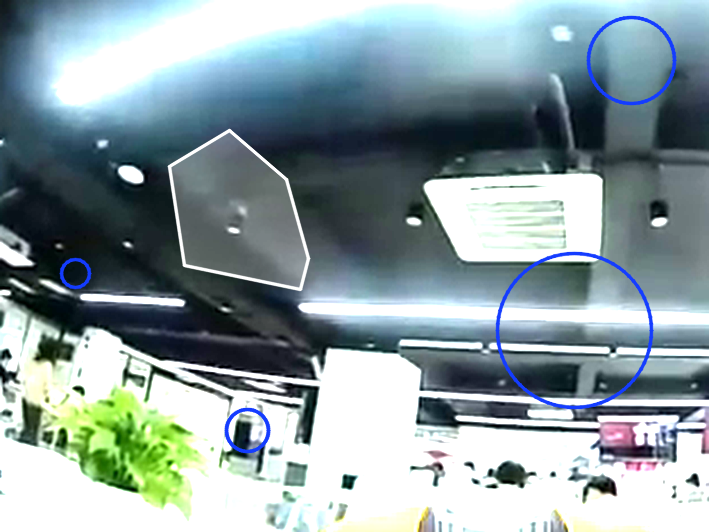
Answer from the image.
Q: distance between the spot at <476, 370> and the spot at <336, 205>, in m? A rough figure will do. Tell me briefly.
~2.9 m
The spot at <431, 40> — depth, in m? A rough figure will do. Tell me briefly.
It's about 2.1 m away.
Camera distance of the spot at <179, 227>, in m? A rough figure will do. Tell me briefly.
4.1 m from the camera.
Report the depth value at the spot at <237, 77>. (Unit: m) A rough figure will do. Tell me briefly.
I'd say 2.5 m.
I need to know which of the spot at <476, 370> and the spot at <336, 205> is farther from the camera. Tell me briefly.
I think the spot at <476, 370>.
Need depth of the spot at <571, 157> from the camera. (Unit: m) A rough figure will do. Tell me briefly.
Maybe 2.3 m.
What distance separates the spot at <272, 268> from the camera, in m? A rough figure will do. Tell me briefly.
The depth is 4.4 m.
